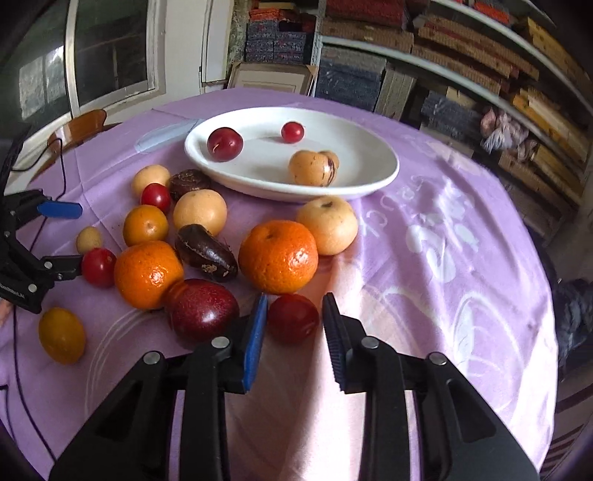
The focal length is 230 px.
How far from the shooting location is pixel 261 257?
0.13 m

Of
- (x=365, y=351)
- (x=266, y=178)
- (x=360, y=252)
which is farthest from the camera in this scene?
(x=266, y=178)

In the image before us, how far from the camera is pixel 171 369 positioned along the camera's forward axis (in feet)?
0.20

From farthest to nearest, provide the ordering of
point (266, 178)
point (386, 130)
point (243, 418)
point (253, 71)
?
point (253, 71) > point (386, 130) > point (266, 178) > point (243, 418)

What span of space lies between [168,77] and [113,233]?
1.46 meters

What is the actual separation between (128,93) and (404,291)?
1.62 metres

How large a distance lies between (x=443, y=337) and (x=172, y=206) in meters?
0.26

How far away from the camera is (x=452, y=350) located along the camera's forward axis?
126 millimetres

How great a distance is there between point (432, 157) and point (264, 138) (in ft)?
1.11

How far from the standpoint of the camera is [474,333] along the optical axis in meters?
0.14

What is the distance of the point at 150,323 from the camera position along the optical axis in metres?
0.12

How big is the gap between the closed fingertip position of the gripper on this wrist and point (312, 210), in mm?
70

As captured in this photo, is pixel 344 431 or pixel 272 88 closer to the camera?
pixel 344 431

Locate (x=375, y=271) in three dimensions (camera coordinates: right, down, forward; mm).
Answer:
(65, 23, 173)

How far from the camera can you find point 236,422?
92 millimetres

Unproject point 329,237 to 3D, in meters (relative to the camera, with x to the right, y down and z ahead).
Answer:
(0.024, -0.004, 0.153)

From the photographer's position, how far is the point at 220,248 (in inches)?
5.12

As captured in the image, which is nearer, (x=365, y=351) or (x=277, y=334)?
(x=365, y=351)

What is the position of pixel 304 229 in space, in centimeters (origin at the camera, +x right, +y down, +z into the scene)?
(0.6, -0.8, 14.0)

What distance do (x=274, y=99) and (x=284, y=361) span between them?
25.01 inches

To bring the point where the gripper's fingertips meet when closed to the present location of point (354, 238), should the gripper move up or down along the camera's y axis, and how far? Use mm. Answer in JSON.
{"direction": "up", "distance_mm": 40}

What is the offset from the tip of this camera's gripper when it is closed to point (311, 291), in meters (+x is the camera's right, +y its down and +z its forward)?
(0.011, -0.004, 0.025)

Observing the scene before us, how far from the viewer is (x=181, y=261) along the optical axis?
0.13m

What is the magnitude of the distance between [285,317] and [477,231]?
28.3 centimetres

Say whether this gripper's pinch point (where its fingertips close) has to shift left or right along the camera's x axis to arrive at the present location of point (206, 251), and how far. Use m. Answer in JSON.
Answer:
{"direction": "left", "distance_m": 0.051}

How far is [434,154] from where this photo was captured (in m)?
0.40

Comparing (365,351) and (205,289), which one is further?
(205,289)
